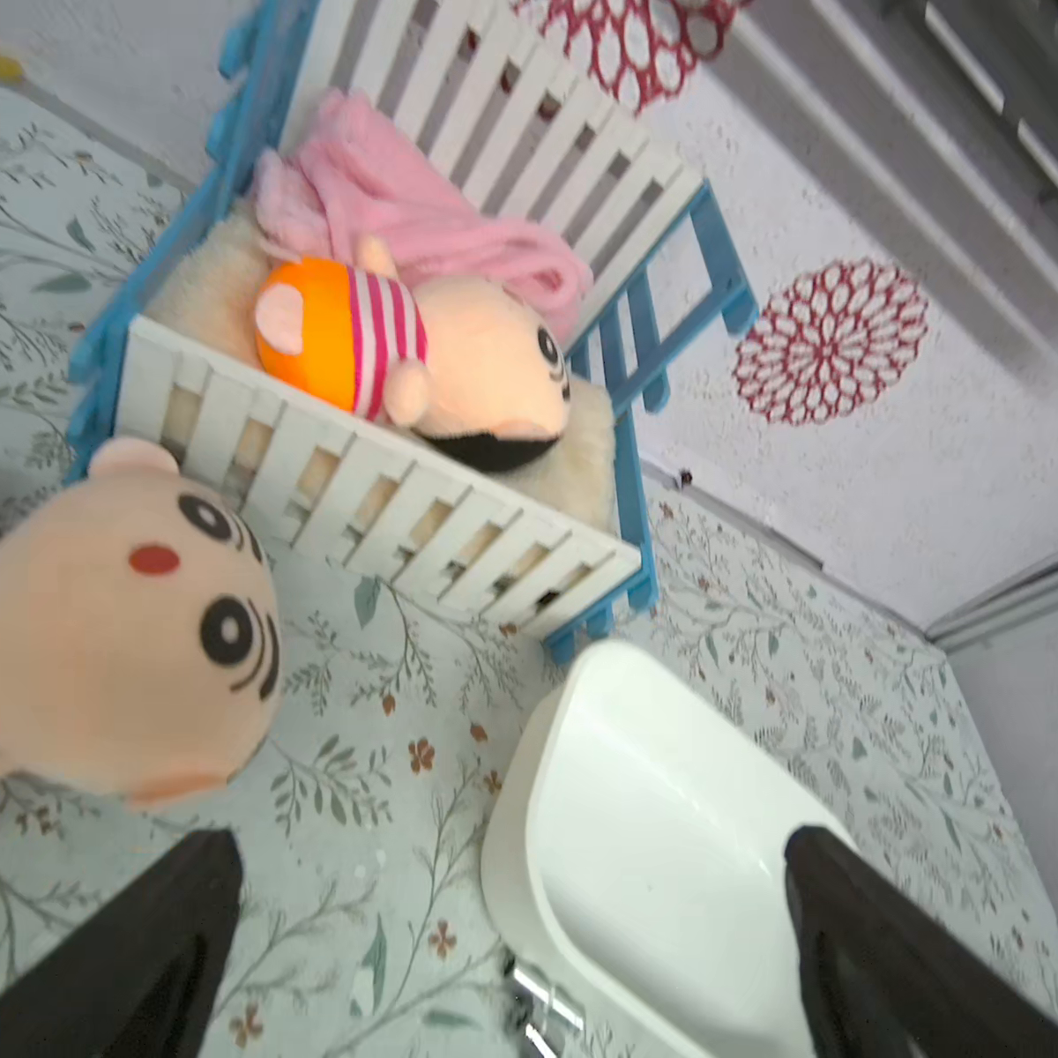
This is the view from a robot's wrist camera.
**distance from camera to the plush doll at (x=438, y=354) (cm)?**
29.8

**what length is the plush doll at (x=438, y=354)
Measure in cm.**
15.4

